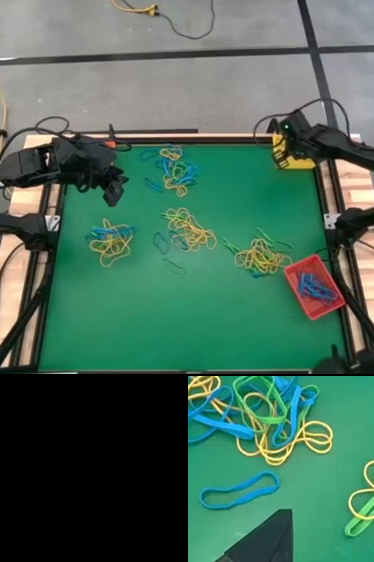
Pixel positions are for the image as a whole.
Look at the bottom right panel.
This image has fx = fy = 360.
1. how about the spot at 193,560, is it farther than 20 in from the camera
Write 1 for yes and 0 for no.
0
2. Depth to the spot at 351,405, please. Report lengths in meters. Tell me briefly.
The spot at 351,405 is at a depth of 0.402 m.
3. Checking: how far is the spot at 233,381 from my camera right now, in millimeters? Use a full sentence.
Measured from the camera, the spot at 233,381 is 403 mm away.
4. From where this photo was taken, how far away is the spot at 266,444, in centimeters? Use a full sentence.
The distance between the lens and the spot at 266,444 is 36.8 cm.
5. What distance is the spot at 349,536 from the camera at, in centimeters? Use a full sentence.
In this image, the depth of the spot at 349,536 is roughly 34.4 cm.
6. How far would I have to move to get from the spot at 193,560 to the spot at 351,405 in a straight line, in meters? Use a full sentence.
The actual distance between the spot at 193,560 and the spot at 351,405 is close to 0.235 m.
